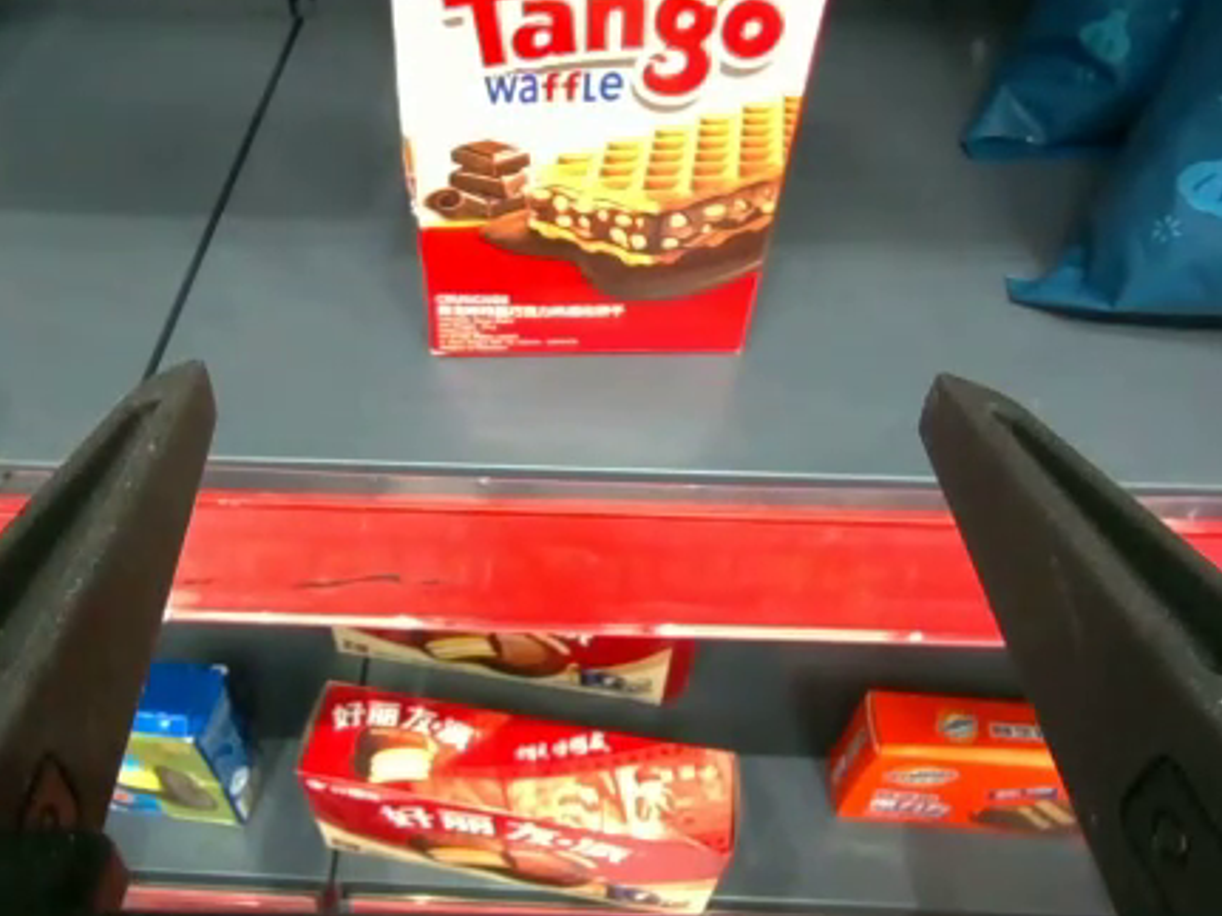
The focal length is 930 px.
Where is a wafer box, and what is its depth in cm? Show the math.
Pixel: (596, 126)
Endpoints: (404, 136), (792, 136)
Apparent size = 792 - 404 = 388 px
Physical size ≈ 9.7 cm
Depth = focal length × physical size / apparent size = 930 × 9.7 / 388 = 23.2 cm
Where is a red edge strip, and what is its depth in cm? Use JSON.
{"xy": [744, 565], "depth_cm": 25.0}
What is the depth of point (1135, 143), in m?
0.282
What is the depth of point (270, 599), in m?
0.264
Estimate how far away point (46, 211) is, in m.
0.337
